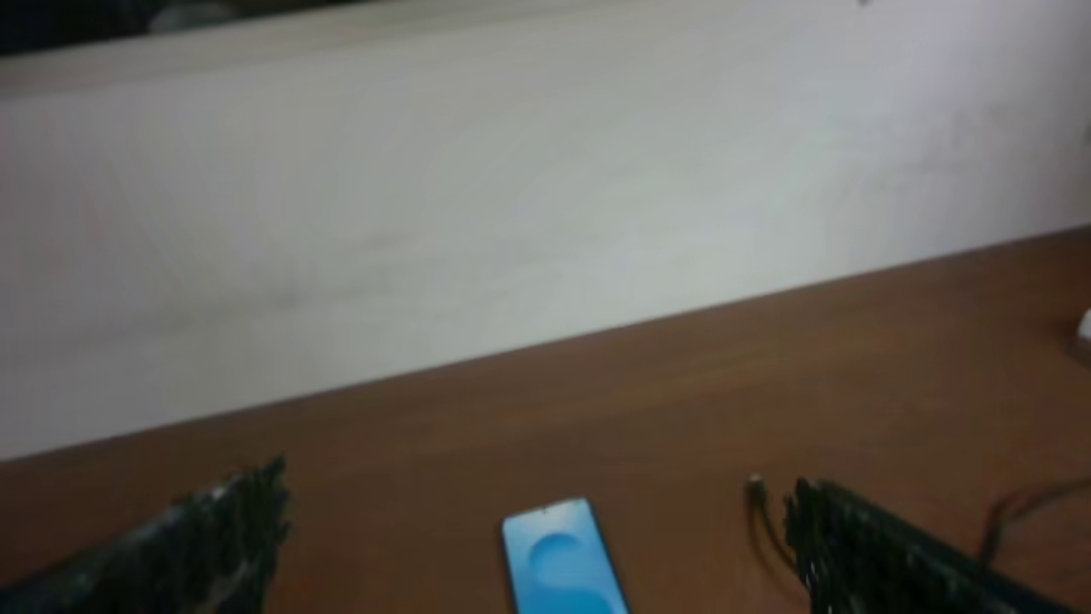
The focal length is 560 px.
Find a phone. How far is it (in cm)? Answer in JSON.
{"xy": [558, 561], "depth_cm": 41.7}
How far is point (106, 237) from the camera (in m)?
0.53
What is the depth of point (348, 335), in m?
0.63
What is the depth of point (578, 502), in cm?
46.3
